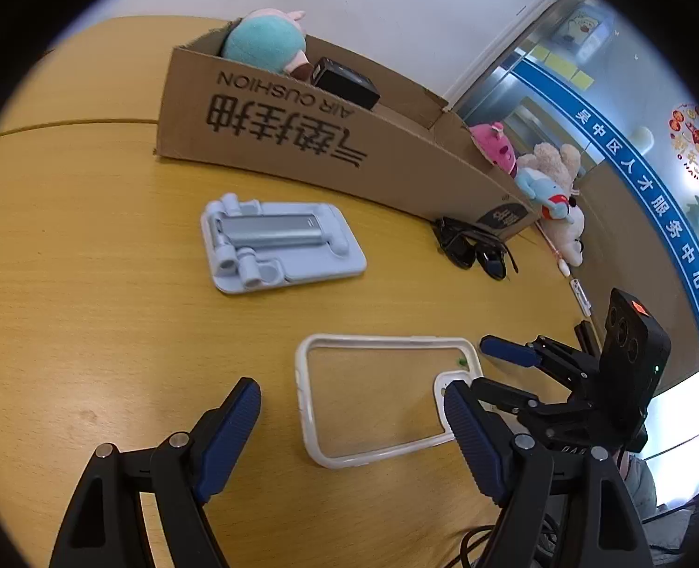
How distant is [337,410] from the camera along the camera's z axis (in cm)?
14.5

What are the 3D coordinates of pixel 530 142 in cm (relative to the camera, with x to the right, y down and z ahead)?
(63.8, -51.8, 77.8)

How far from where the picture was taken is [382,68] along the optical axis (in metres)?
0.412

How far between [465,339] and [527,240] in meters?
0.425

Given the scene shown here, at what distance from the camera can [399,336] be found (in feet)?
0.643

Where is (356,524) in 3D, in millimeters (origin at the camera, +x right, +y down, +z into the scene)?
(3, 126, 111)

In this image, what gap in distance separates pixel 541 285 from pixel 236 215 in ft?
1.610

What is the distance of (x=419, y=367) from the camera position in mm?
190

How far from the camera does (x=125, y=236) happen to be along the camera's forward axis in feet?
0.430

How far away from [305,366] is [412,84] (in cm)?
54.6

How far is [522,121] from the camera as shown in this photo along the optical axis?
2.609ft

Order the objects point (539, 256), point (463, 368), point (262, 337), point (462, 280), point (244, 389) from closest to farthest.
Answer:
1. point (244, 389)
2. point (262, 337)
3. point (463, 368)
4. point (462, 280)
5. point (539, 256)

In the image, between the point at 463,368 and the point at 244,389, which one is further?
the point at 463,368

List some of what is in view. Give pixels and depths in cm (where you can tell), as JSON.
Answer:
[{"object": "teal plush toy", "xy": [262, 40]}, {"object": "black box", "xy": [346, 82], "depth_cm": 34.0}, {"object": "cardboard box", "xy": [332, 138], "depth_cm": 18.9}, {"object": "light blue phone stand", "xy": [281, 246], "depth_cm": 16.4}]

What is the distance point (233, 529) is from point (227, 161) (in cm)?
22.8

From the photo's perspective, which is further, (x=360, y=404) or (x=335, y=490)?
(x=360, y=404)

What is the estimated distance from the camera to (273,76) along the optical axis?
13.6 centimetres

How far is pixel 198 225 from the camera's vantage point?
0.160m
